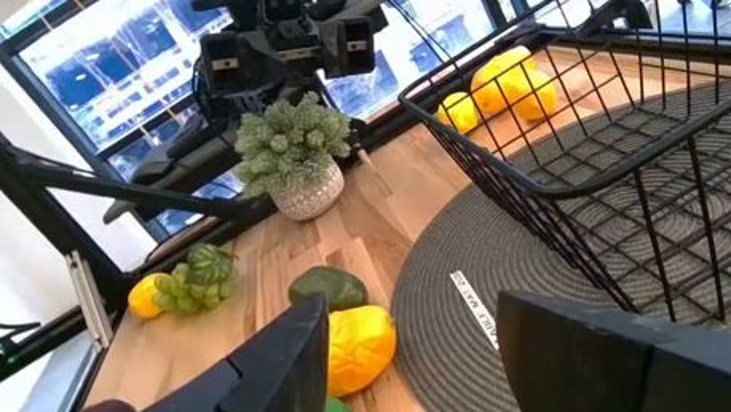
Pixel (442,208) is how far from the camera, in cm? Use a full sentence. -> Seen from the camera, pixel (442,208) lies at a depth of 51.5 cm.
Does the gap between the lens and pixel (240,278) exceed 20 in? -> yes
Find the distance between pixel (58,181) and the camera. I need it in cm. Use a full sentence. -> The distance from the camera to pixel (58,181) is 69.2 cm.
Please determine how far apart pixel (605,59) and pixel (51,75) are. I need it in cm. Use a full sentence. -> Pixel (605,59) and pixel (51,75) sit about 174.1 cm from each other.
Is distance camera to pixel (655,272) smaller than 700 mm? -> yes
